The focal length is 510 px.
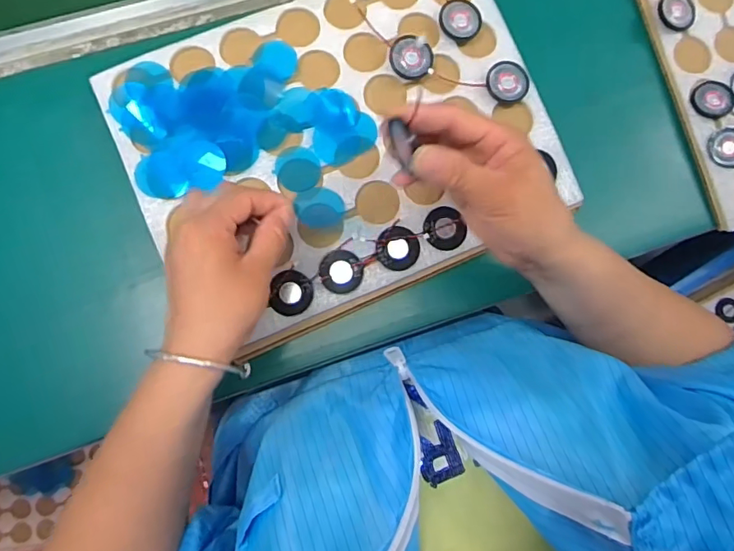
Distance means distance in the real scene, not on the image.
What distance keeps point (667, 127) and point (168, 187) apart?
1.425 feet

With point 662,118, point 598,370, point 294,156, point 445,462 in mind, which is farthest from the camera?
point 662,118

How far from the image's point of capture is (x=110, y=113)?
40.2 centimetres

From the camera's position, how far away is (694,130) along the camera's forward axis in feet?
1.427

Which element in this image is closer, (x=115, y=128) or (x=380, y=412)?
(x=380, y=412)

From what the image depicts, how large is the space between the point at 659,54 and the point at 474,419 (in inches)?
15.39

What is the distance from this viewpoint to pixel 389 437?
0.271 m

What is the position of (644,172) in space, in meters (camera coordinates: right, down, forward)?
(0.254, -0.094, 0.449)

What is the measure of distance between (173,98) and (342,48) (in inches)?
5.45

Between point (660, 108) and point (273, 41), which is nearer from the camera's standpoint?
point (273, 41)

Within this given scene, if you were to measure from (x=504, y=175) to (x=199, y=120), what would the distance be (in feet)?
0.805

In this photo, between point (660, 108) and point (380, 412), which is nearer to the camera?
point (380, 412)

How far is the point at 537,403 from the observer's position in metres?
0.272

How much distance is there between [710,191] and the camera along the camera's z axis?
0.432 metres

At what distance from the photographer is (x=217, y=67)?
40.8 cm

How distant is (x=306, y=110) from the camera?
400 millimetres

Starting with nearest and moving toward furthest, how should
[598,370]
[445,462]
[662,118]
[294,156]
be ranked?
1. [445,462]
2. [598,370]
3. [294,156]
4. [662,118]

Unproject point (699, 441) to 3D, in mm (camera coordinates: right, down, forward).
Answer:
(158, 79, 233)

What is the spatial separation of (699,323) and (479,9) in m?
0.308

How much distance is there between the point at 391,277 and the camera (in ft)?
1.294

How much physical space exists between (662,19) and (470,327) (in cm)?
32.8

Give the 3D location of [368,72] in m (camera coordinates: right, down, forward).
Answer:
(0.002, -0.164, 0.412)

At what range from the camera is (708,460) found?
209mm
